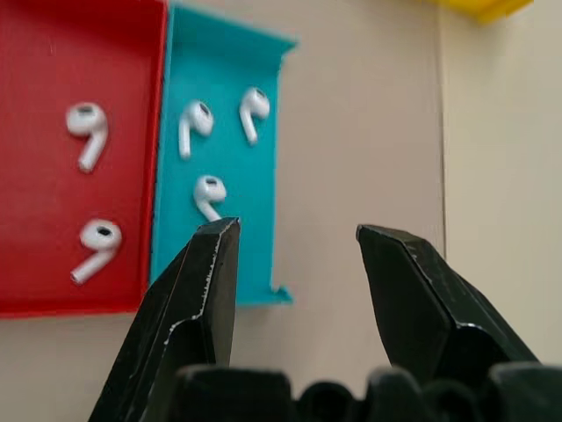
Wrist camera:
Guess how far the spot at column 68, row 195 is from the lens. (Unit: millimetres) 169
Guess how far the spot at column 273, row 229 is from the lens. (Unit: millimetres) 216
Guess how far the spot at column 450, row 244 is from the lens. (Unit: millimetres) 292
